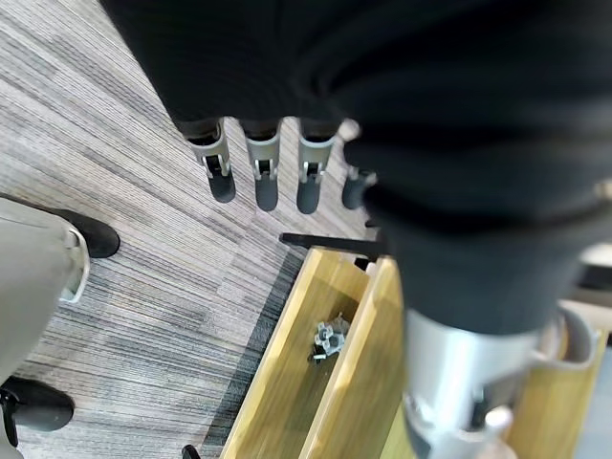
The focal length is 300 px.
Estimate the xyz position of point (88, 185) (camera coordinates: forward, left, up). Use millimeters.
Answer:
(504, 375, 106)

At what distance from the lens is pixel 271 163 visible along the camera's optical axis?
0.17 metres

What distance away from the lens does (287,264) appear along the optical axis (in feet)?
2.56

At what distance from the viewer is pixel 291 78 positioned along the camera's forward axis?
66 millimetres

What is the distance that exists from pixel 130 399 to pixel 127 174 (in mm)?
430

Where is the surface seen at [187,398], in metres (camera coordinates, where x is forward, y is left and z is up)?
(0.657, 0.270, -0.329)

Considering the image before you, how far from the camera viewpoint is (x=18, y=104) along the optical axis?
440 millimetres

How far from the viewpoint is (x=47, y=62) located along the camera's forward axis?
1.488 feet

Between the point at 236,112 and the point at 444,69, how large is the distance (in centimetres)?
5.8

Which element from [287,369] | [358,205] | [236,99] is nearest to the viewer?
[236,99]

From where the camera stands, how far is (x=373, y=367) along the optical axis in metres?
0.56

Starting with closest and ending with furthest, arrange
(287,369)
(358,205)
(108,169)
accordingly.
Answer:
1. (358,205)
2. (108,169)
3. (287,369)

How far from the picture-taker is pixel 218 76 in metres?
0.07

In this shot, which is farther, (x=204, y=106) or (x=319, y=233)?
(x=319, y=233)

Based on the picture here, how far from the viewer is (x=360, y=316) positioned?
53.4cm

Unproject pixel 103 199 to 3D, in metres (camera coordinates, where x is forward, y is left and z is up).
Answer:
(0.520, 0.360, 0.084)

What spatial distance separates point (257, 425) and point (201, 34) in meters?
0.73

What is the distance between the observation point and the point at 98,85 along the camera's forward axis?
0.50m

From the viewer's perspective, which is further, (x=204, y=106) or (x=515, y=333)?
(x=204, y=106)

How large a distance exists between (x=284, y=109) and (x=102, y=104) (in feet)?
1.90

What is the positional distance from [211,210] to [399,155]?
0.63 m

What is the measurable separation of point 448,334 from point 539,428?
58.1cm

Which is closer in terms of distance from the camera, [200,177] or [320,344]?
[200,177]
